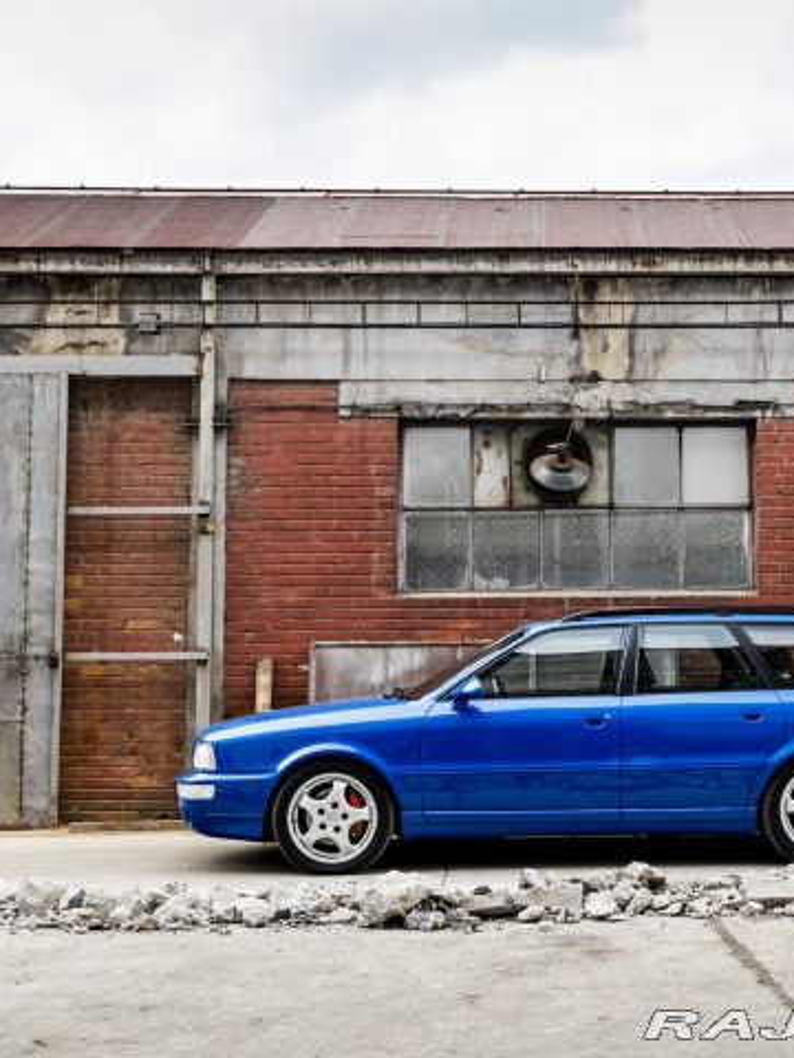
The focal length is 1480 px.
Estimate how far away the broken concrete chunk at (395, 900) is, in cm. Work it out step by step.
Endpoints: (358, 924), (421, 875)
True span ≈ 34.0 cm
Span in the image = √((421 - 358)² + (924 - 875)²) = 80 px
Distance from the camera = focal length × true span / span in the image = 1480 × 34.0 / 80 = 629.0 cm
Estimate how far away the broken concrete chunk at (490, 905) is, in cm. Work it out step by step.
Endpoints: (461, 906), (518, 906)
True span ≈ 25.1 cm
Span in the image = 518 - 461 = 57 px
Distance from the camera = focal length × true span / span in the image = 1480 × 25.1 / 57 = 651.7 cm
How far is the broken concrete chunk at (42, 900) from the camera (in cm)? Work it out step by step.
Endpoints: (14, 897), (63, 897)
True span ≈ 22.0 cm
Span in the image = 63 - 14 = 49 px
Distance from the camera = focal length × true span / span in the image = 1480 × 22.0 / 49 = 664.5 cm
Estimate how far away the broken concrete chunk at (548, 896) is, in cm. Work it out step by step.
Endpoints: (521, 894), (584, 899)
True span ≈ 27.9 cm
Span in the image = √((584 - 521)² + (899 - 894)²) = 63 px
Distance from the camera = focal length × true span / span in the image = 1480 × 27.9 / 63 = 655.4 cm
